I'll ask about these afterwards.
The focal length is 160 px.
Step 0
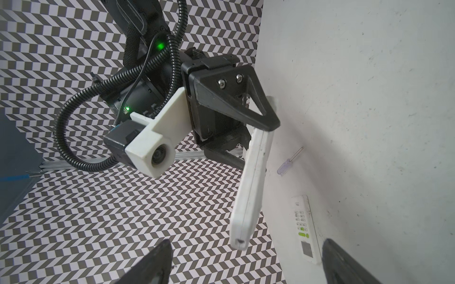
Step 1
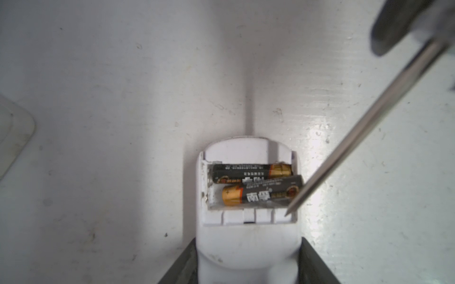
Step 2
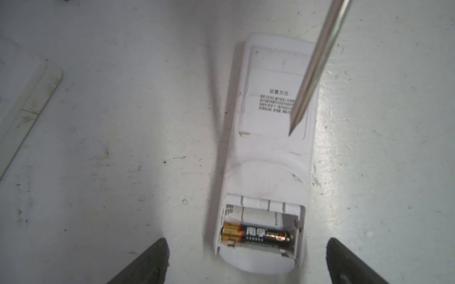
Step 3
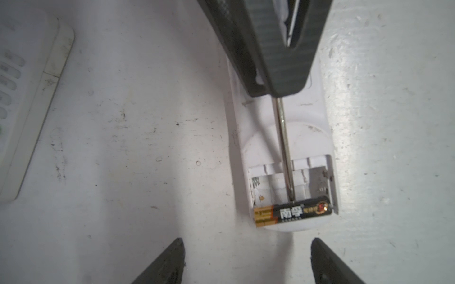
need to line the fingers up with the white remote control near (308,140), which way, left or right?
right
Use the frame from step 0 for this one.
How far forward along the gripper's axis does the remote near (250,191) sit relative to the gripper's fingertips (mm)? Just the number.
29
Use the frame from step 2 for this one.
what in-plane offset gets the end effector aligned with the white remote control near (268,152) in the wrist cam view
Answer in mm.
right: 17, then up: 43
